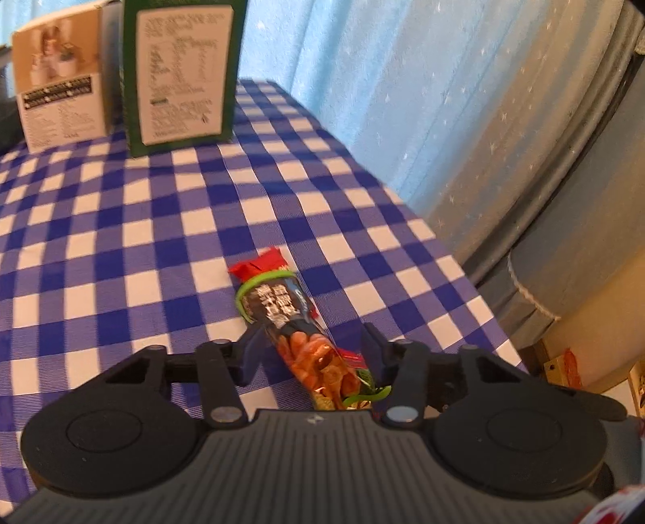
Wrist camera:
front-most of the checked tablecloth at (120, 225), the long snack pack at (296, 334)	long snack pack
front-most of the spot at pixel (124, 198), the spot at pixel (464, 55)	spot at pixel (124, 198)
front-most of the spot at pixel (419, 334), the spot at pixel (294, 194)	spot at pixel (419, 334)
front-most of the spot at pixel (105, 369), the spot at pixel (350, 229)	spot at pixel (105, 369)
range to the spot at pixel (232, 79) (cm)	28.5
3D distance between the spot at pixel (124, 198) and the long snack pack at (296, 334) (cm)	22.0
